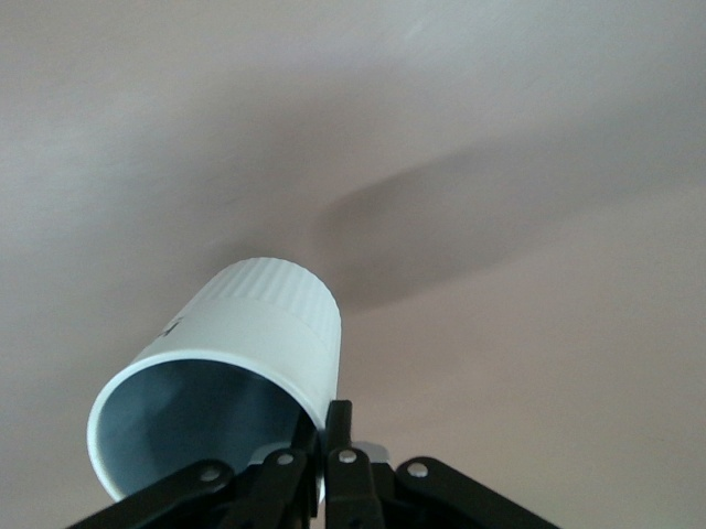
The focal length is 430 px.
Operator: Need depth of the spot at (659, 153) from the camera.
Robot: About 26.1 centimeters
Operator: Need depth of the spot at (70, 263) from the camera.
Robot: About 31.5 centimeters
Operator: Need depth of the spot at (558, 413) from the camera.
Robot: About 35.8 centimeters
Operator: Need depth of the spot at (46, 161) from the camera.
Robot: About 28.1 centimeters
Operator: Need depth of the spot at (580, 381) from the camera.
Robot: About 34.2 centimeters
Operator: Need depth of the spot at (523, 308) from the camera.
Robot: About 31.4 centimeters
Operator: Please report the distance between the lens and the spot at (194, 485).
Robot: About 10.4 centimeters
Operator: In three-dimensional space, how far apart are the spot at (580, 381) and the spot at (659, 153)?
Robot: About 18.2 centimeters
